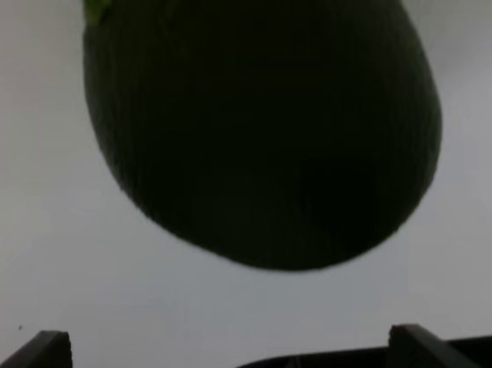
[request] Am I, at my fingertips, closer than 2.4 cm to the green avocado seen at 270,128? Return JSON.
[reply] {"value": false}
